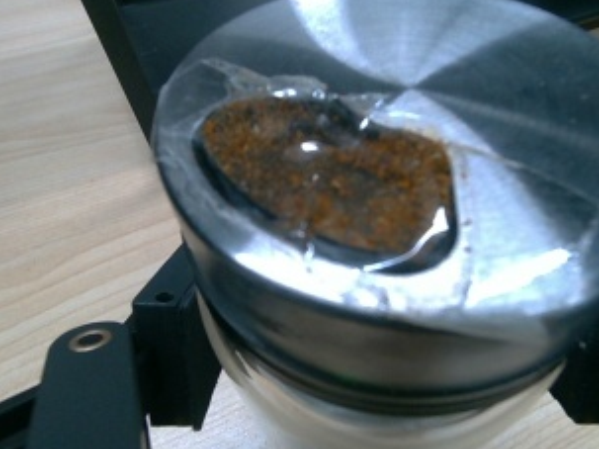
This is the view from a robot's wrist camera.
Point x=97, y=287 sits twenty centimetres from the camera.
The estimated distance from point x=8, y=331 to point x=76, y=82 is nineteen centimetres.
Looking through the camera, point x=8, y=331 is about nineteen centimetres away.
The camera is separated from point x=64, y=89 by thirty centimetres.
Comparing point x=66, y=303 with point x=76, y=82, the object at greater depth is point x=76, y=82.
Seen from the camera, point x=93, y=129 lies at a depth of twenty-seven centimetres.
From point x=28, y=145 to point x=66, y=303 it is twelve centimetres.
